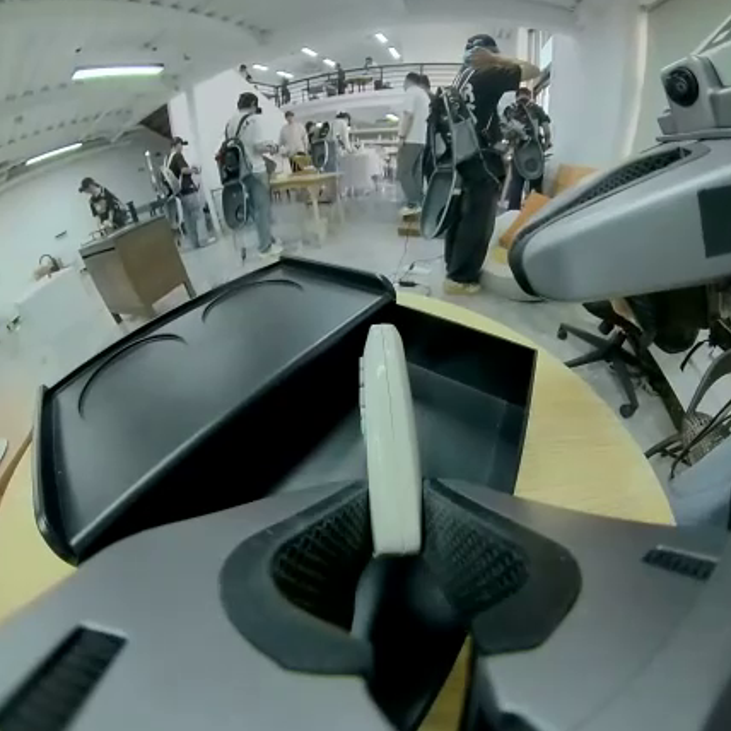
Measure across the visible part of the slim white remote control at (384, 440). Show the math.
Real size ≈ 2.2 cm
Edges: (364, 442), (416, 437)
Size in the image = √((416 − 364)² + (442 − 437)²) = 52 px
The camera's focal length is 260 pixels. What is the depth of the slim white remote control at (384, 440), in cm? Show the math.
Distance from the camera = focal length × real size / size in the image = 260 × 2.2 / 52 = 11.0 cm
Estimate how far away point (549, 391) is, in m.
0.218
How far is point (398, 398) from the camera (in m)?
0.113
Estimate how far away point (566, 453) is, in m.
0.173
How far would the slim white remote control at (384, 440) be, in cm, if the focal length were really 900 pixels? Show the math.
Distance from the camera = focal length × real size / size in the image = 900 × 2.2 / 52 = 38.1 cm
